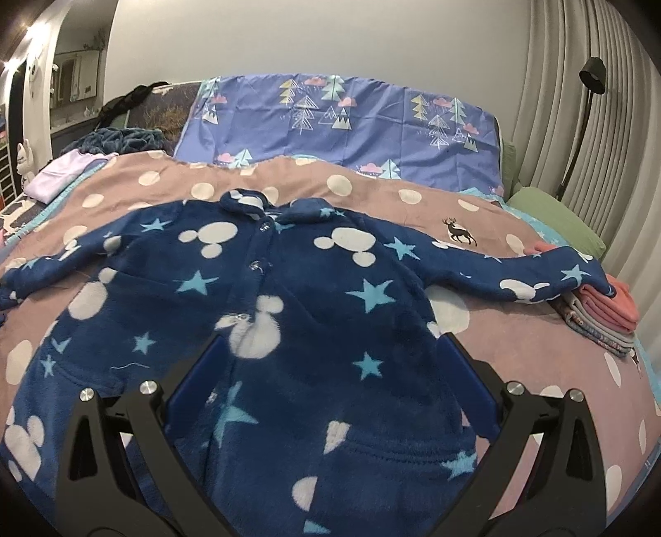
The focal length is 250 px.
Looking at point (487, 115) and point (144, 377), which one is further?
point (487, 115)

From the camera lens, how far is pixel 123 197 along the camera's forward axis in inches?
19.28

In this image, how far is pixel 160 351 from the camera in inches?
6.94

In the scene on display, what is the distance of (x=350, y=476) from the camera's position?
120 millimetres

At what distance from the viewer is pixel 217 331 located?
20.1 centimetres

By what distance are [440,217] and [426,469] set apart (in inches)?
23.52

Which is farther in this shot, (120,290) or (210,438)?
(120,290)

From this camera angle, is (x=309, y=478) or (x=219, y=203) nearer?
(x=309, y=478)

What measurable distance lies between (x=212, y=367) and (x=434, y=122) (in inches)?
47.66

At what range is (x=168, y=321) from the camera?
7.95 inches

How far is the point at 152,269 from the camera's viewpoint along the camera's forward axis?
9.75 inches

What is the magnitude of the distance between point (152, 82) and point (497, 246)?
6.004ft

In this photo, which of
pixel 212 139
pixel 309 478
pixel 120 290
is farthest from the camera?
pixel 212 139

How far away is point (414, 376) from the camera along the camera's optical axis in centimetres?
18.3

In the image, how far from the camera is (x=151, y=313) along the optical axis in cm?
20.5

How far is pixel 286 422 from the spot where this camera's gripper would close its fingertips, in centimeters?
8.2

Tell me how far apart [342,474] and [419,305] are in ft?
0.57

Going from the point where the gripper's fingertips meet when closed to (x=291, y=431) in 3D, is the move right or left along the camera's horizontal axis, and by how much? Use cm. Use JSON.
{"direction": "left", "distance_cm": 2.8}

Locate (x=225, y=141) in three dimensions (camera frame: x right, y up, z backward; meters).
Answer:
(-0.449, 0.515, -0.932)

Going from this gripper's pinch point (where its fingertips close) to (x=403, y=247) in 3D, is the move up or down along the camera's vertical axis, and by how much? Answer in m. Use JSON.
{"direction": "up", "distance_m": 0.058}

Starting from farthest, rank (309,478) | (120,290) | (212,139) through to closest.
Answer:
(212,139), (120,290), (309,478)

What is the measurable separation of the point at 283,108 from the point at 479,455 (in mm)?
1183

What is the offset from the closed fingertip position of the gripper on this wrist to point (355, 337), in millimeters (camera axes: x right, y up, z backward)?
(21, -29, -87)

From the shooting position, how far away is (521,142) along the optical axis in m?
1.07

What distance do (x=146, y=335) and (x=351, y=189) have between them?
0.58 meters

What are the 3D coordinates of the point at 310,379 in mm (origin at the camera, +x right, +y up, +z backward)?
(-16, -88, -178)

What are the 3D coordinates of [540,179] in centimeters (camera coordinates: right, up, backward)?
(111.2, 44.4, -95.1)
